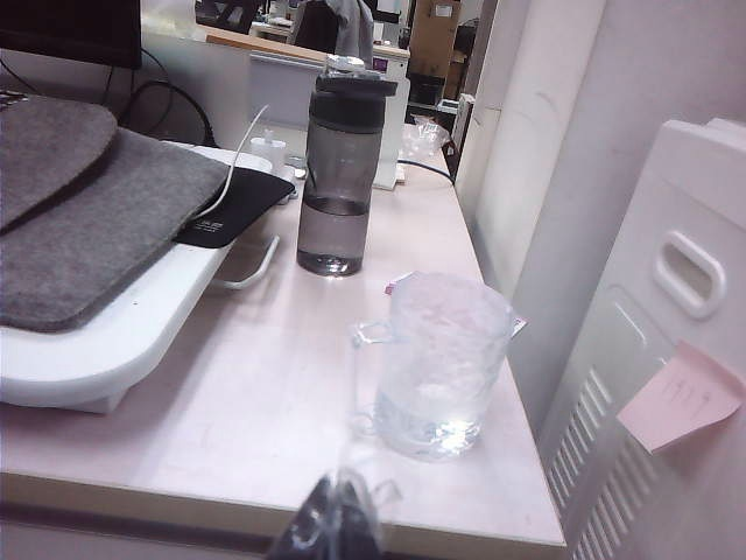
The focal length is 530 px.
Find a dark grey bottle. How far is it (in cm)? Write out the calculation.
Location: (338, 174)
Edge pixels: (318, 275), (358, 68)
Size in pixels = √((358 - 318)² + (275 - 68)²) = 211 px
Physical size ≈ 19.6 cm
Distance from the camera = focal length × physical size / size in pixels = 530 × 19.6 / 211 = 49.2 cm
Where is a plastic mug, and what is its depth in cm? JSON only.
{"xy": [437, 363], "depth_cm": 31.2}
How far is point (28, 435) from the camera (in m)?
0.30
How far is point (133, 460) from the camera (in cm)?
29.7
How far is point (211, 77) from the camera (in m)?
0.72
